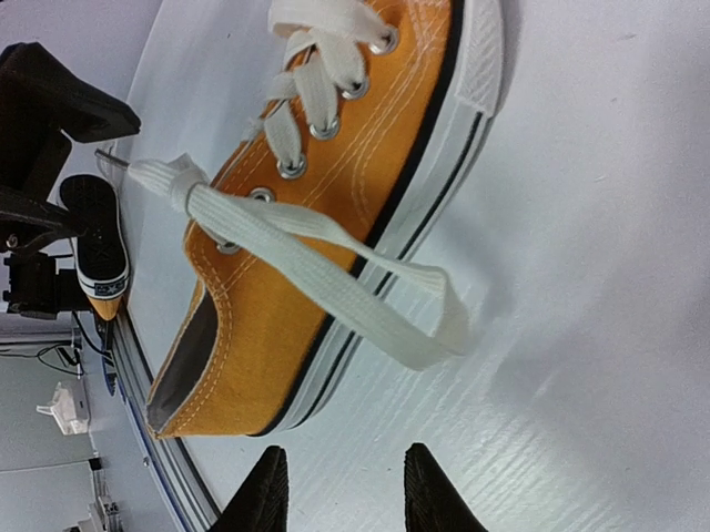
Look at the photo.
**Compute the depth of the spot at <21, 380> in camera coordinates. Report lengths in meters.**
1.077 m.

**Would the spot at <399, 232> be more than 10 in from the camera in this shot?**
No.

